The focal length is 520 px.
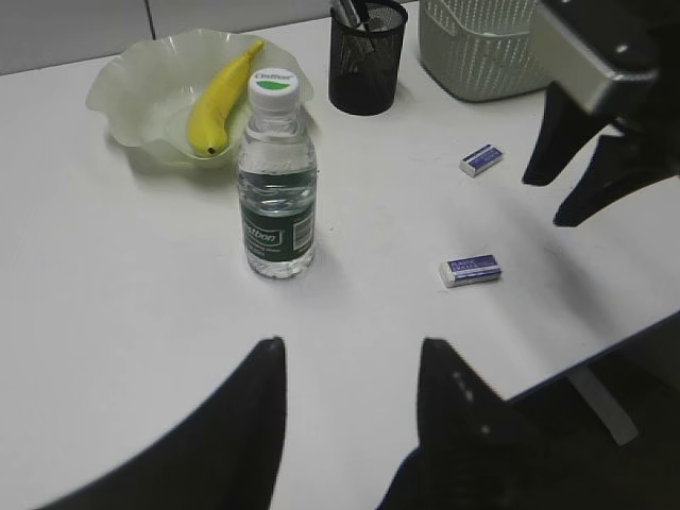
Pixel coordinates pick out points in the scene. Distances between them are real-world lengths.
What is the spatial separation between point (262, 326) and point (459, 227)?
20.2cm

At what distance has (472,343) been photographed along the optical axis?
0.401 meters

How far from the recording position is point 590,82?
8.71 inches

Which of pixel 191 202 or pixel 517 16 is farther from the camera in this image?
pixel 517 16

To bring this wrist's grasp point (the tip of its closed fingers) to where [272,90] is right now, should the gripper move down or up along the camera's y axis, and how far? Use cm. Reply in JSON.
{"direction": "up", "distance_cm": 12.2}

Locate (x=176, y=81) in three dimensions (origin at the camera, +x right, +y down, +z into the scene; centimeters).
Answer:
(-18.1, -16.9, 58.1)

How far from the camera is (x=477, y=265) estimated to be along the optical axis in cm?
43.7

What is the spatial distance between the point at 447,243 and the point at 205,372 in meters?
0.232

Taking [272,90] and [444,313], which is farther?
[444,313]

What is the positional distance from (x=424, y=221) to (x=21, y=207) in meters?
0.361

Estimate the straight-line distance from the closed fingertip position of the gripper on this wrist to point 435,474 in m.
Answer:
0.026

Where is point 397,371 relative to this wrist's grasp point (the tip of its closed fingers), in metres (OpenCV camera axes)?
(0.039, 0.065, 0.262)

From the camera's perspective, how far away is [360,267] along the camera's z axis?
17.45 inches

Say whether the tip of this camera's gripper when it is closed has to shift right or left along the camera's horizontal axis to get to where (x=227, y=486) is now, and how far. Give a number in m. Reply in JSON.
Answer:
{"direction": "left", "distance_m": 0.017}

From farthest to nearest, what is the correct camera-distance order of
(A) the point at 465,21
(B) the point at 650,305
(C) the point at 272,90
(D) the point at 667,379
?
(D) the point at 667,379, (A) the point at 465,21, (B) the point at 650,305, (C) the point at 272,90

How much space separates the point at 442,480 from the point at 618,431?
3.936 feet

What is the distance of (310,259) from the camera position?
441 millimetres

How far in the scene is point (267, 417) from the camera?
0.315ft

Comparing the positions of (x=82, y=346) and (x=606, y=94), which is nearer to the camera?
(x=606, y=94)

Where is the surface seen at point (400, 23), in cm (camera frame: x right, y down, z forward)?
(6.3, -22.1, 55.2)

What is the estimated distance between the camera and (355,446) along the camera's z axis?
344 mm

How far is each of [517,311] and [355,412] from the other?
6.25 inches

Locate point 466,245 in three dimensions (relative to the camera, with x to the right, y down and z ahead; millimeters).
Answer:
(113, 10, 467)

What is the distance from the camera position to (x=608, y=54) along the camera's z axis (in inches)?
8.53

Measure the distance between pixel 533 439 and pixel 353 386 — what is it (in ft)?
0.997

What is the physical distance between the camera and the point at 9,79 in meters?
0.595

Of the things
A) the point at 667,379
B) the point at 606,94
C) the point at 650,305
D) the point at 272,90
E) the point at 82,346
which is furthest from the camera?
the point at 667,379
